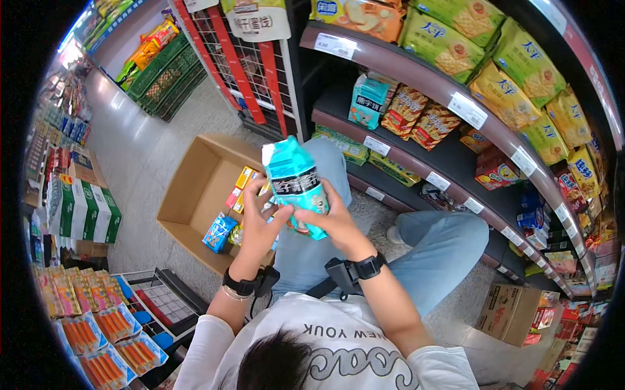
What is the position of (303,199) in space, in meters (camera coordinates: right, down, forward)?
(-0.034, 0.007, 0.297)

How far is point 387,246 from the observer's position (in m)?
0.92

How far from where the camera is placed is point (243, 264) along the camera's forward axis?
299 mm

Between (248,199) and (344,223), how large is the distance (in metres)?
0.16

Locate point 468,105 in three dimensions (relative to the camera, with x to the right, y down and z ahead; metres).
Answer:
(0.253, -0.160, 0.267)

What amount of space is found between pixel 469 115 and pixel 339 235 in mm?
319

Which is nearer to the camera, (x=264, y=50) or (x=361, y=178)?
(x=264, y=50)

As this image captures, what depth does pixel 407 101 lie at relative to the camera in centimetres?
46.4

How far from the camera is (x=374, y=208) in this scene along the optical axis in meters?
0.93

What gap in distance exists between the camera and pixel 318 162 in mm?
433

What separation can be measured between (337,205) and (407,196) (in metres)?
0.57

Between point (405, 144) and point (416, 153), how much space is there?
0.153ft

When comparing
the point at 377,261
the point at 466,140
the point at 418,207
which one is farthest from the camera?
the point at 418,207

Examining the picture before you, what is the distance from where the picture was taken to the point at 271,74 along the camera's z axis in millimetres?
413

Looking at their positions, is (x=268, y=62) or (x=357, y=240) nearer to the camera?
(x=357, y=240)

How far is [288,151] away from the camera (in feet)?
0.90

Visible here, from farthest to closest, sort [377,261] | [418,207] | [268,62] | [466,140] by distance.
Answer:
[418,207] → [466,140] → [268,62] → [377,261]

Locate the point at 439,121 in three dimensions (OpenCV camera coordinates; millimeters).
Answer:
(298, -195, 447)

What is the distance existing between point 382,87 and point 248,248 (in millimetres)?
456

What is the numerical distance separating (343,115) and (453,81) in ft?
1.17

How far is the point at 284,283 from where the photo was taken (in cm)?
45.2

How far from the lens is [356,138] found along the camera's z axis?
58.8cm

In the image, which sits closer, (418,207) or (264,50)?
(264,50)
